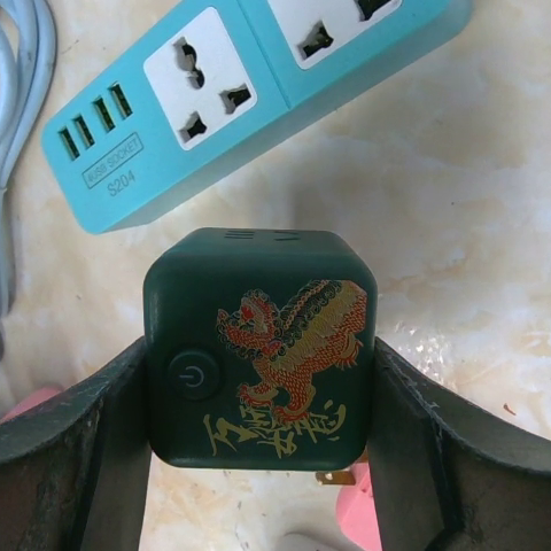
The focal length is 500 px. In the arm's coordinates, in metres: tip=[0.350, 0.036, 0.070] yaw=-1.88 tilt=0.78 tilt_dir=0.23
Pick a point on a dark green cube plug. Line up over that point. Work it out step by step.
Dark green cube plug: at (261, 295)
Going straight down, the gripper lands at: (263, 347)
Gap right in the picture ≈ 0.013 m
Gap up in the picture ≈ 0.024 m
Picture right, in the arm's axes = (cos(yaw), sin(yaw)) = (cos(-1.88), sin(-1.88)) = (-0.304, -0.953)
Picture up, in the arm's axes = (-sin(yaw), cos(yaw)) = (0.953, -0.304)
Move = gap right * picture right + gap up * picture up = 0.013 * (-0.304, -0.953) + 0.024 * (0.953, -0.304) = (0.019, -0.020) m
Target = tip + move = (0.350, 0.036) + (0.019, -0.020) = (0.369, 0.016) m
Length of the move = sqrt(0.019^2 + (-0.020)^2) = 0.028 m
Lined up already (within 0.02 m)? 0.028 >= 0.02, so no
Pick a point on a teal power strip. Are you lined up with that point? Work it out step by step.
Teal power strip: at (245, 68)
Going straight down, the gripper lands at: (263, 347)
Gap right in the picture ≈ -0.017 m
Gap up in the picture ≈ 0.083 m
Picture right, in the arm's axes = (cos(yaw), sin(yaw)) = (cos(-1.88), sin(-1.88)) = (-0.304, -0.953)
Picture up, in the arm's axes = (-sin(yaw), cos(yaw)) = (0.953, -0.304)
Move = gap right * picture right + gap up * picture up = -0.017 * (-0.304, -0.953) + 0.083 * (0.953, -0.304) = (0.084, -0.009) m
Target = tip + move = (0.350, 0.036) + (0.084, -0.009) = (0.434, 0.027) m
Length of the move = sqrt(0.084^2 + (-0.009)^2) = 0.084 m
Lined up (within 0.02 m)? 0.084 >= 0.02, so no
